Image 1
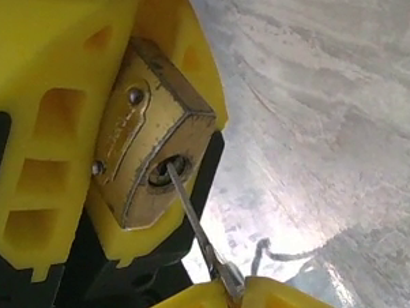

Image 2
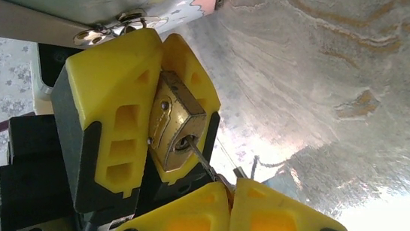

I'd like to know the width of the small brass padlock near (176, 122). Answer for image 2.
The small brass padlock near (176, 122): about 2.1 cm.
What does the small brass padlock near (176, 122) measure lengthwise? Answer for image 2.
It comes to about 3.4 cm.
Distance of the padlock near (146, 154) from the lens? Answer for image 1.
Looks like 9.7 cm.
